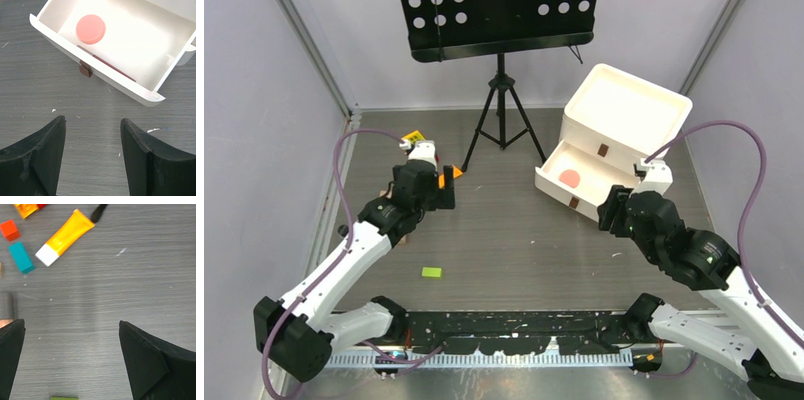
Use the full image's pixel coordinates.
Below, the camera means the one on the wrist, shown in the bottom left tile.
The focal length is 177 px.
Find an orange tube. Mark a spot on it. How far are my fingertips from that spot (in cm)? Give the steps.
Where the fingertips would meet: pixel (71, 324), depth ~ 14.9 cm
Orange tube: pixel (66, 238), depth ~ 31.6 cm
Ahead = object depth - fingertip depth = 31.6 - 14.9 = 16.7 cm
Right of the fingertips ~ -1.1 cm
Down from the fingertips ~ -13.3 cm
Straight-line distance = sqrt(ahead**2 + right**2 + down**2) = sqrt(16.7**2 + (-1.1)**2 + (-13.3)**2) = 21.4 cm
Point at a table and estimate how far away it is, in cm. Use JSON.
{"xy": [154, 285], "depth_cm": 32.8}
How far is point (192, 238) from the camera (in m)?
0.334
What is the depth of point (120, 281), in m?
0.329
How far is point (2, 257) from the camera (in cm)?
33.1
